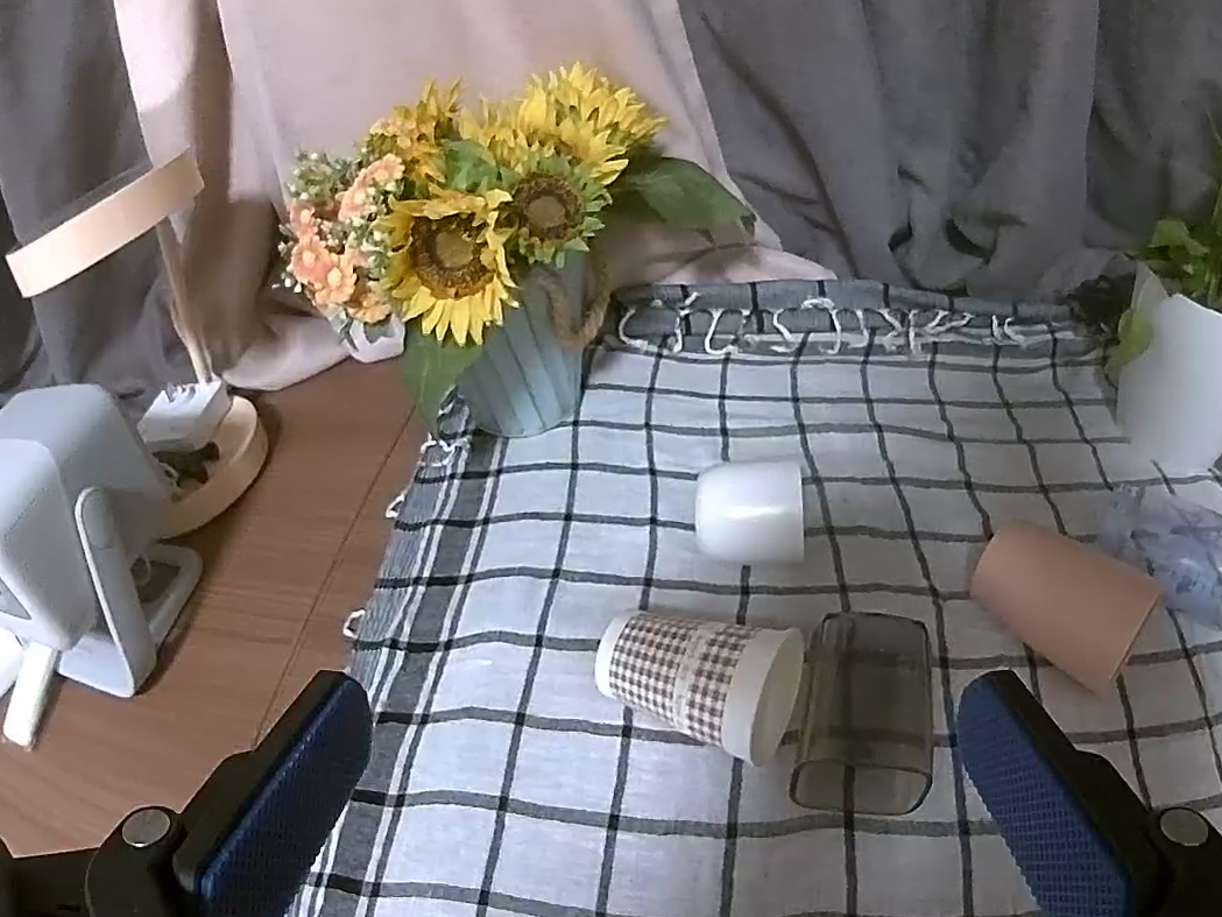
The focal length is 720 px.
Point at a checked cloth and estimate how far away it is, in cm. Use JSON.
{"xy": [558, 909], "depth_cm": 30.3}
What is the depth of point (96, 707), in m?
0.390
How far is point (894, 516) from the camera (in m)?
0.485
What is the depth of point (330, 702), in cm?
9.4
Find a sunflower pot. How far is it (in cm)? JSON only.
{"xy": [520, 389], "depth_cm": 54.6}
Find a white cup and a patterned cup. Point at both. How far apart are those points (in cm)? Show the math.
White cup: pixel (746, 509), depth ~ 42.5 cm
Patterned cup: pixel (727, 683), depth ~ 32.8 cm
Gap across the image ~ 8.0 cm
Depth gap = 42.5 - 32.8 = 9.7 cm
Distance = sqrt(gap across the image**2 + depth gap**2) = sqrt(8.0**2 + 9.7**2) = 12.6 cm
